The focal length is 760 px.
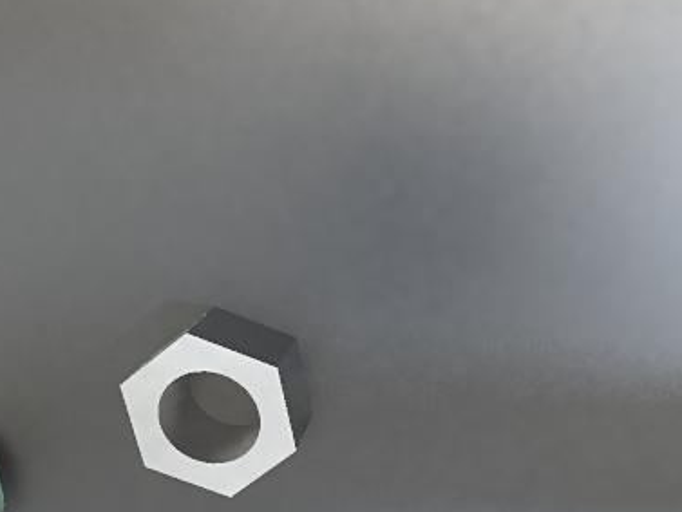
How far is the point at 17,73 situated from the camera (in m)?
0.098

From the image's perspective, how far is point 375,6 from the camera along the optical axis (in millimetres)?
89

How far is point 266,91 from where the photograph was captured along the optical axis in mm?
93

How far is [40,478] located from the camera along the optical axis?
11.3 centimetres

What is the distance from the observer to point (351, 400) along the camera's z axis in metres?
0.102

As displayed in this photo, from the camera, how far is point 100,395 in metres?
0.108

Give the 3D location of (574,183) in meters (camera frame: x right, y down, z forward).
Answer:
(0.028, -0.009, 0.089)

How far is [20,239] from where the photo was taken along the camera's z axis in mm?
104

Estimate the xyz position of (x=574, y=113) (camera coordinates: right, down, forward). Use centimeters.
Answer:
(2.7, -1.7, 8.7)

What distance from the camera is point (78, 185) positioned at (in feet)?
0.330

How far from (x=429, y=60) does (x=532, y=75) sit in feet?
0.039

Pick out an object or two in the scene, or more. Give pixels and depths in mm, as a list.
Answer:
- nut [203,436]: 101 mm
